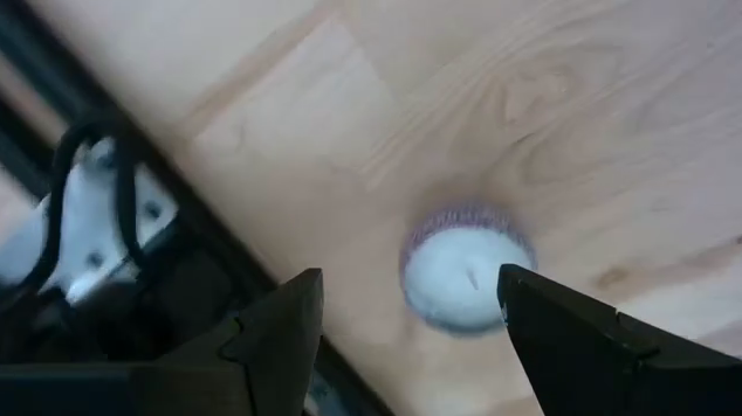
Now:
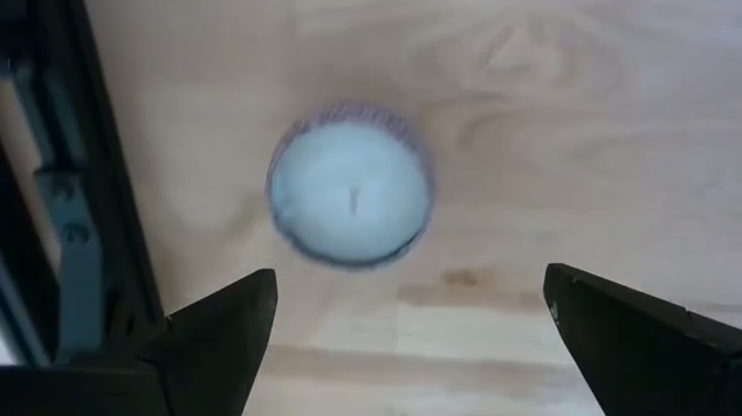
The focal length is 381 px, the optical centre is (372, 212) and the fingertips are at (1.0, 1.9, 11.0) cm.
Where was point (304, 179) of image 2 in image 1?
[430, 284]
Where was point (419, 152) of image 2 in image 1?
[492, 223]
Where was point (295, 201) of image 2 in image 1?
[432, 303]
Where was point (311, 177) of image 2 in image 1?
[434, 280]
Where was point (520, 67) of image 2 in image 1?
[532, 104]
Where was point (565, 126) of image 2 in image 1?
[606, 114]
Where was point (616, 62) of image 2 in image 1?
[611, 45]
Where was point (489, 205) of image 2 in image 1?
[589, 209]
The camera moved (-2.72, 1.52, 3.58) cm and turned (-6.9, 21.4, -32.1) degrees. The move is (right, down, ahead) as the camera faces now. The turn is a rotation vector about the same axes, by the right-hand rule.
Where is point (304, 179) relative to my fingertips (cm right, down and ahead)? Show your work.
In image 1: (430, 284)
Lens distortion: small
Corrected for the turn = (430, 284) rotated by (6.9, -21.4, 32.1) degrees = (258, 221)
Disparity in x = 258 - 304 = -46 px
Pixels from centre = 258 - 372 = -114 px
Depth = (focal length · move right - pixels from centre · move ahead) / disparity = (381 · (-2.72) - (-114) · 3.58) / (-46) = (-1036.32 - (-408.12)) / (-46) = -628.2 / (-46) = 13.7 cm
Right of the camera = (x - centre x) · depth / focal length = (304 - 372) · 13.7 / 381 = -2.4 cm
Down from the camera = (y - centre y) · depth / focal length = (179 - 212) · 13.7 / 381 = -1.2 cm
From the fingertips = (right, down, depth) - fingertips = (-2.4, -1.2, 13.7) - (1.0, 1.9, 11.0) = (-3.4, -3.1, 2.7) cm
Between the fingers? no
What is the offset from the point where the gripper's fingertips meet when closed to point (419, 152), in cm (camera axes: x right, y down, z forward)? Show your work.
In image 1: (492, 223)
Lens distortion: small
Corrected for the turn = (492, 223) rotated by (6.9, -21.4, 32.1) degrees = (342, 201)
Disparity in x = 342 - 419 = -77 px
Pixels from centre = 342 - 372 = -30 px
Depth = (focal length · move right - pixels from centre · move ahead) / disparity = (381 · (-2.72) - (-30) · 3.58) / (-77) = (-1036.32 - (-107.4)) / (-77) = -928.92 / (-77) = 12.1 cm
Right of the camera = (x - centre x) · depth / focal length = (419 - 372) · 12.1 / 381 = 1.5 cm
Down from the camera = (y - centre y) · depth / focal length = (152 - 212) · 12.1 / 381 = -1.9 cm
From the fingertips = (right, down, depth) - fingertips = (1.5, -1.9, 12.1) - (1.0, 1.9, 11.0) = (0.5, -3.8, 1.1) cm
Between the fingers? no
